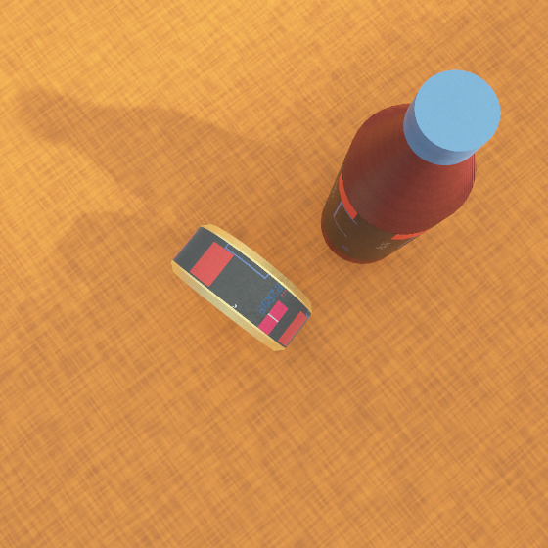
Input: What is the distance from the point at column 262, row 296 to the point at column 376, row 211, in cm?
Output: ~7 cm.
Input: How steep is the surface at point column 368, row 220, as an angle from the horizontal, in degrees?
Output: ~90 deg.
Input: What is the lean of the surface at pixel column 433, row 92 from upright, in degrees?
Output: ~90 deg.
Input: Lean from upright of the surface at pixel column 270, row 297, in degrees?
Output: ~63 deg.
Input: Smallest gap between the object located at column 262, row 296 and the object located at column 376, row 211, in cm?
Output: ~4 cm.
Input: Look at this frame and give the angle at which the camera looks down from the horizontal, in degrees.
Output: ~83 deg.
